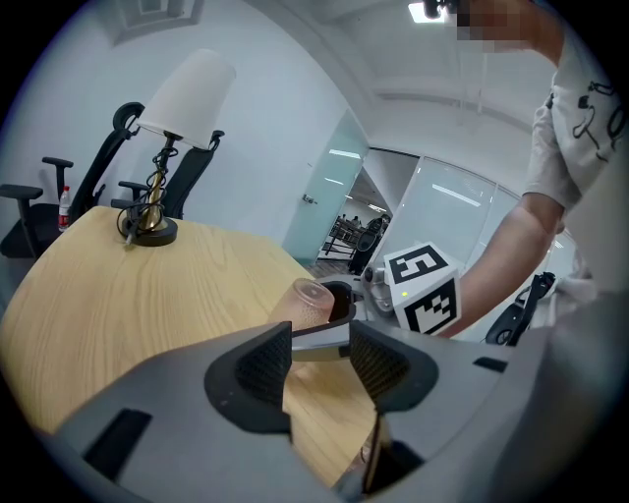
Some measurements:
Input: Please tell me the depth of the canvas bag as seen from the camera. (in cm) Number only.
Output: Not in frame.
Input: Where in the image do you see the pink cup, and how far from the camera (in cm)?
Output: (303, 304), 14.9 cm
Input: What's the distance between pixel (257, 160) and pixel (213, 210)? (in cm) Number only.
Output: 64.3
